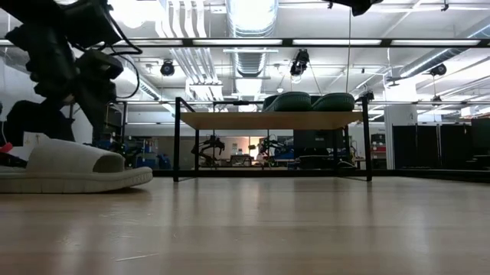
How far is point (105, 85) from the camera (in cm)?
36.8
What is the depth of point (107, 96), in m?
0.432
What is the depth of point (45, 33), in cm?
37.0
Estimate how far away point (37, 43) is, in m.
0.362
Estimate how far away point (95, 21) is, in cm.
38.1
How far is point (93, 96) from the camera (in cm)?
35.3
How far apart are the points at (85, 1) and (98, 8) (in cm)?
4.3
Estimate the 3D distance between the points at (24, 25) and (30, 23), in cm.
1.0
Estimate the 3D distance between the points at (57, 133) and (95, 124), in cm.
6.9
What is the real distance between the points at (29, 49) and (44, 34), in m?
0.030
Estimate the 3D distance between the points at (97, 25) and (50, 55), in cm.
8.0
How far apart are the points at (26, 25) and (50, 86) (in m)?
0.102
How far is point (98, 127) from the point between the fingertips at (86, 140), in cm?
3.3
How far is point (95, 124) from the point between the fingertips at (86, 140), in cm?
3.4
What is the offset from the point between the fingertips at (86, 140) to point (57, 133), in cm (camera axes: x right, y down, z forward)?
-4.5, -1.1, 0.3
